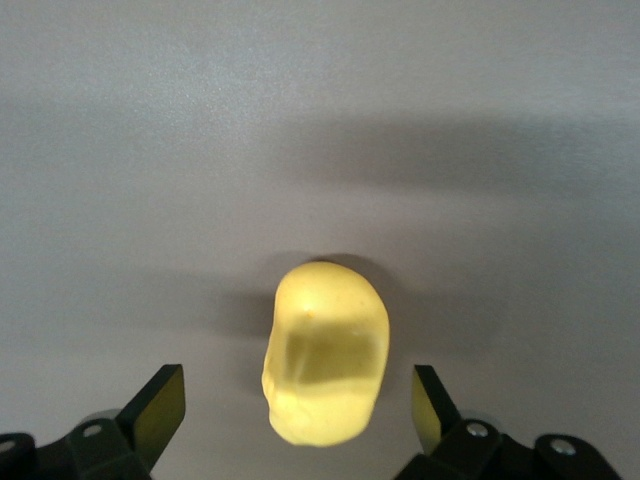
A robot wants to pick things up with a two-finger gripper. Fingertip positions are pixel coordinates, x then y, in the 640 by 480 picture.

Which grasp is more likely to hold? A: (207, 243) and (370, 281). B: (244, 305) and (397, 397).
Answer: B

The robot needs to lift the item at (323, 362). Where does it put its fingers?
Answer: [[251, 325], [403, 358]]

